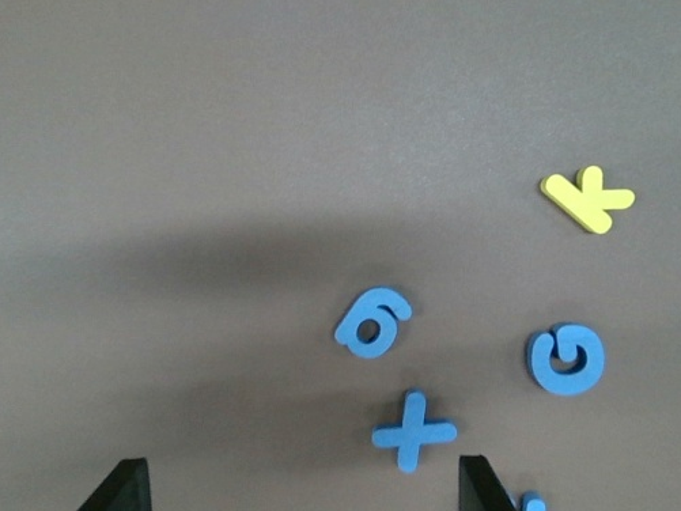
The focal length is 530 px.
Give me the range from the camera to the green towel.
no green towel visible
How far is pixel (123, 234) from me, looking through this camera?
roughly 234 mm
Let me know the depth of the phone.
not in this picture
